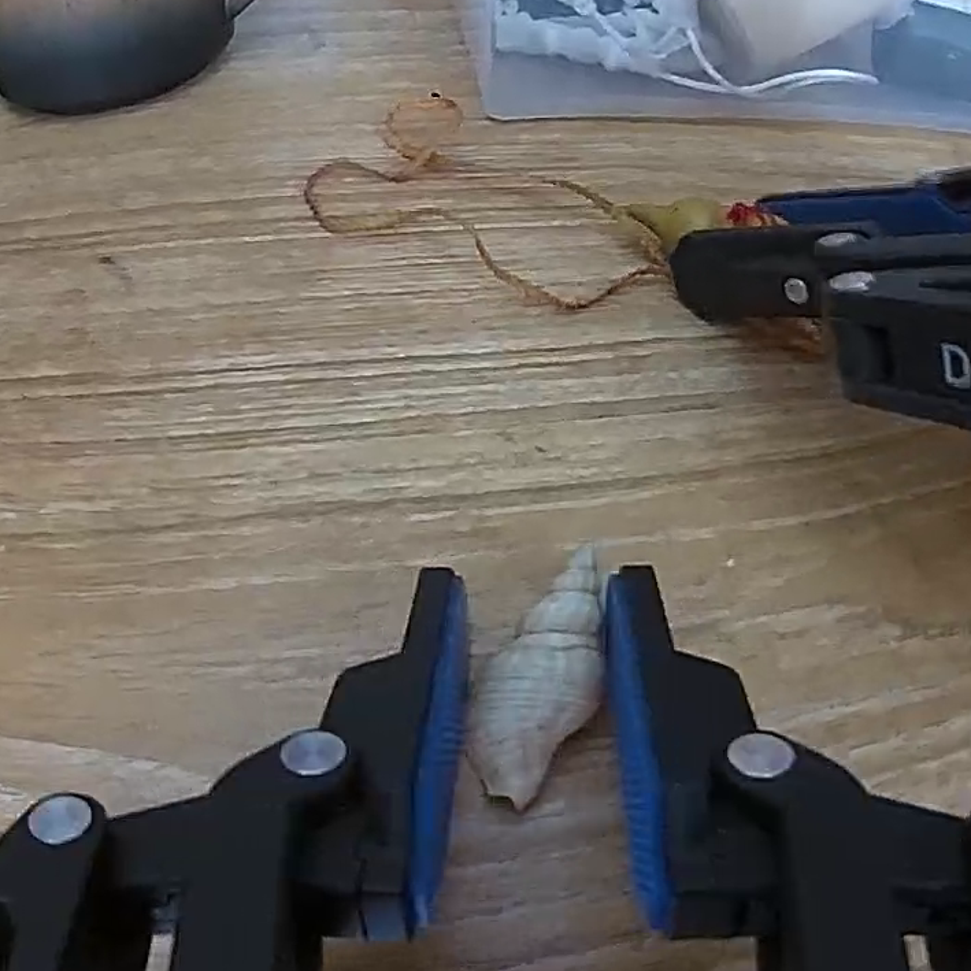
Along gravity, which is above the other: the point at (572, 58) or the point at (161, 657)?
The point at (572, 58) is higher.
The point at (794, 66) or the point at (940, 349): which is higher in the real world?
The point at (940, 349) is higher.
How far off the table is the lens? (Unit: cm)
The camera is at 12.3 cm.
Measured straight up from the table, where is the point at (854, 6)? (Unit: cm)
It's 4.7 cm up.
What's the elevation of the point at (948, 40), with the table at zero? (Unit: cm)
It's 4.0 cm up.
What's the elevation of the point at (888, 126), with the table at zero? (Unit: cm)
It's 0.0 cm up.
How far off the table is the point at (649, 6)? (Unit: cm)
It's 3.9 cm up.
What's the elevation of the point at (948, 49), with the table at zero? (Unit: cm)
It's 3.6 cm up.
